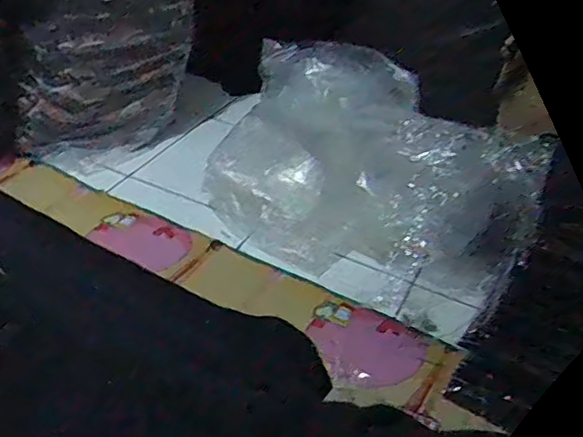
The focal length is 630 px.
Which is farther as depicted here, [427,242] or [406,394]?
[427,242]

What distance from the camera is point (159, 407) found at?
1.505 feet

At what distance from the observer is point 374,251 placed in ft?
3.510

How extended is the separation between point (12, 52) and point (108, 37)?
18.2 centimetres

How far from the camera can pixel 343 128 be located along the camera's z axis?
134.0cm

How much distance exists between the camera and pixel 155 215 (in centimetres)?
116.3

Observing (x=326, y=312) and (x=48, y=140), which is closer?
(x=326, y=312)

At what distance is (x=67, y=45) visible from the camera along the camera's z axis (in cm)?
125.5

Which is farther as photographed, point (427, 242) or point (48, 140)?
point (48, 140)

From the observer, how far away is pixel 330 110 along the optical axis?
1.412 metres

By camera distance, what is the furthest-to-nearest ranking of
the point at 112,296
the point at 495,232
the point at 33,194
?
the point at 33,194, the point at 495,232, the point at 112,296

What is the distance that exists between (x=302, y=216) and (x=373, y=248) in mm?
136

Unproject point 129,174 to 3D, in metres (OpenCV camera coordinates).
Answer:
(-0.341, -0.093, 1.316)

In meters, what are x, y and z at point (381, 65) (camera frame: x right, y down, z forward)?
(0.198, -0.337, 1.379)

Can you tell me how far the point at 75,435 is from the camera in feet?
1.485

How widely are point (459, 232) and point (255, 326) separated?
1.788 feet

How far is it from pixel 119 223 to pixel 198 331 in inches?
27.57

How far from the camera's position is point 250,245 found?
1.107 metres

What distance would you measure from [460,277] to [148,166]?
0.654 meters

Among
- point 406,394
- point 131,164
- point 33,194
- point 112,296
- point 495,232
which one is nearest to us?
point 112,296

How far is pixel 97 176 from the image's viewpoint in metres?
1.297

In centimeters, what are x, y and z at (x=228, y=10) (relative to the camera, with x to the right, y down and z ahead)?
(-13.7, -45.2, 135.8)

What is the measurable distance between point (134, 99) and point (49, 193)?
303 mm
